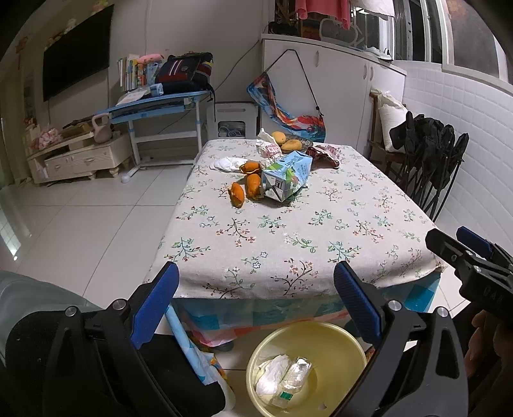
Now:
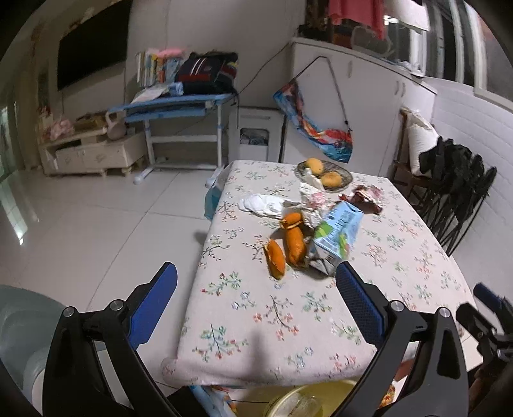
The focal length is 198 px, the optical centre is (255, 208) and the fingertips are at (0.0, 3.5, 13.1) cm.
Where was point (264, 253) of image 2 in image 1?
[228, 192]
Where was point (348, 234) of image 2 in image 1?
[297, 170]
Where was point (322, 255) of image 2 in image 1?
[271, 182]
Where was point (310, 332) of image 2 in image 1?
[265, 241]
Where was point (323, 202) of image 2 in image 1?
[277, 152]
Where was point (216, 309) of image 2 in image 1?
[186, 228]
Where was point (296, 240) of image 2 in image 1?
[254, 180]
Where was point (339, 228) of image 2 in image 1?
[288, 166]
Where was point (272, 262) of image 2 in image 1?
[233, 195]
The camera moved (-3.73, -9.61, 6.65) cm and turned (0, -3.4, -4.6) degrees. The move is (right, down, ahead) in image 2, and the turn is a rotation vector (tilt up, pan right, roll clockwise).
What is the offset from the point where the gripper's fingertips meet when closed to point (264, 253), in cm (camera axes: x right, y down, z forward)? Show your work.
Same point in image 1: (228, 192)
Lens distortion: small
Corrected for the turn = (228, 192) rotated by (0, 3.4, 4.6) degrees = (241, 190)
Disparity in y = 190 - 253 = -63 px
Pixels from centre = 190 - 208 = -18 px
Depth = (focal length * move down - pixels from centre * move ahead) / disparity = (198 * (-9.61) - (-18) * 6.65) / (-63) = (-1902.78 - (-119.7)) / (-63) = -1783.08 / (-63) = 28.3 cm
Right of the camera = (x - centre x) * depth / focal length = (264 - 255) * 28.3 / 198 = 1.3 cm
Down from the camera = (y - centre y) * depth / focal length = (253 - 208) * 28.3 / 198 = 6.4 cm
Offset = (right, down, depth) - fingertips = (1.3, 6.4, 28.3) - (0.0, 3.5, 13.1) = (1.3, 2.9, 15.2) cm
Is that point where the fingertips would close? no
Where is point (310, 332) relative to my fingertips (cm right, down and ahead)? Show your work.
Same point in image 1: (265, 241)
Lens distortion: too large to triangulate
Depth by eye ≈ 18.6 cm
Right of the camera ≈ 6.3 cm
Down from the camera ≈ 13.9 cm
Offset = (right, down, depth) - fingertips = (6.3, 13.9, 18.6) - (0.0, 3.5, 13.1) = (6.3, 10.4, 5.5) cm
Is that point where the fingertips would close? no
